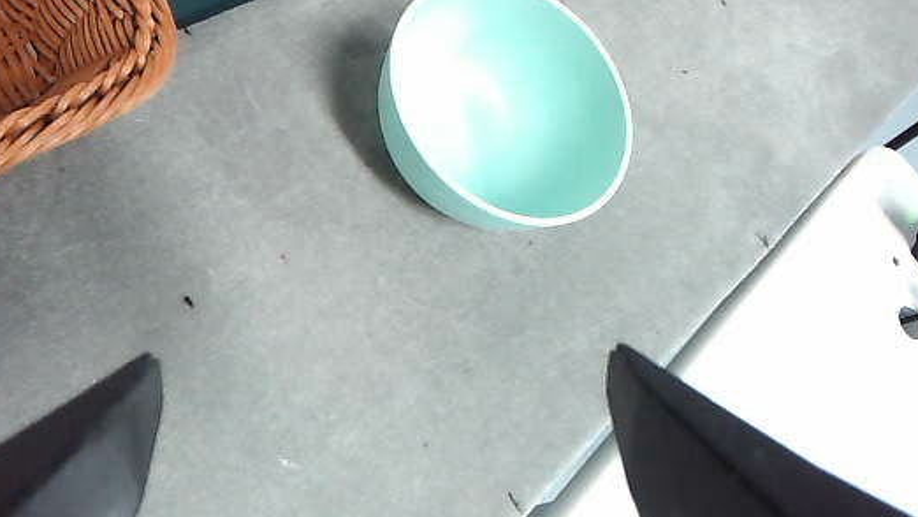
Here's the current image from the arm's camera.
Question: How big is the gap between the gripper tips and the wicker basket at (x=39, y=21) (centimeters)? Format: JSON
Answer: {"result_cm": 24.9}

